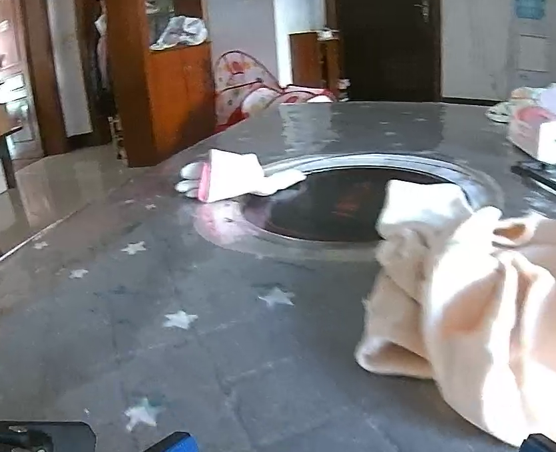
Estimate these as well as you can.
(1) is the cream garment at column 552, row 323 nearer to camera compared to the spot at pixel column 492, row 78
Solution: yes
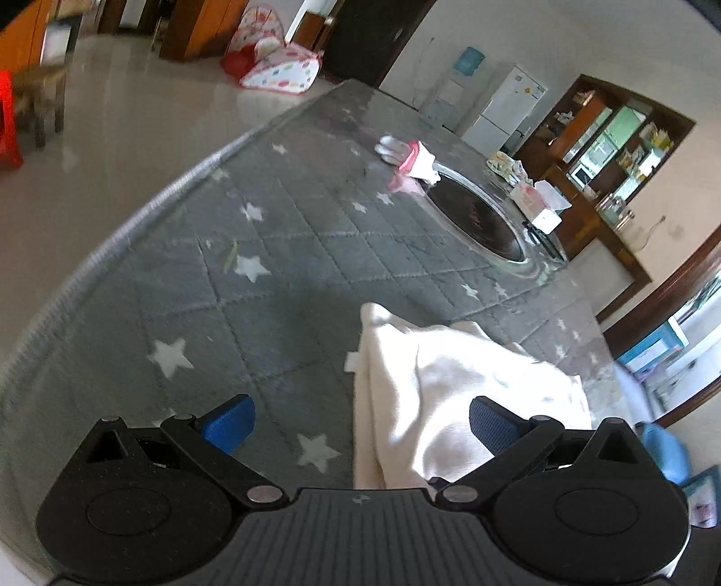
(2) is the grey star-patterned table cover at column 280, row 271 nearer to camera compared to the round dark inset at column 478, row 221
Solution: yes
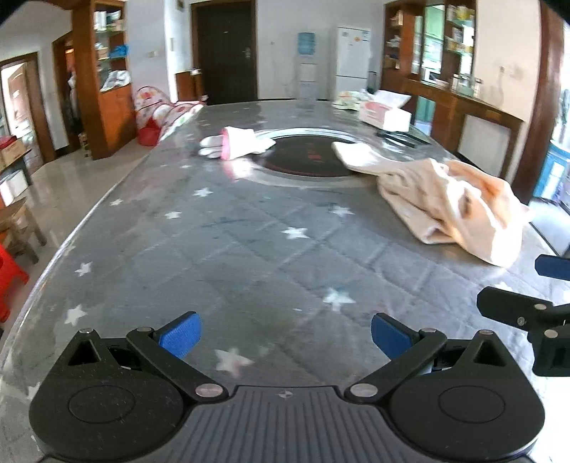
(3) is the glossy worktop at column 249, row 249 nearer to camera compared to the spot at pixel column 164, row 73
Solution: yes
